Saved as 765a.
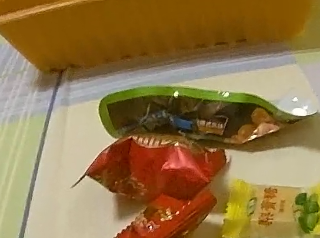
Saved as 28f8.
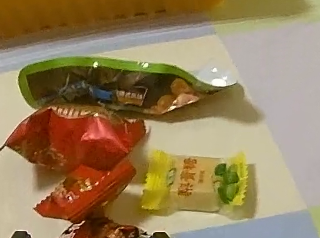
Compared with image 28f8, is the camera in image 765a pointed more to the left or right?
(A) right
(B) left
(B)
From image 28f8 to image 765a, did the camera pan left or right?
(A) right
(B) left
(B)
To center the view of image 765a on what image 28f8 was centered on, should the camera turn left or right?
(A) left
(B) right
(B)
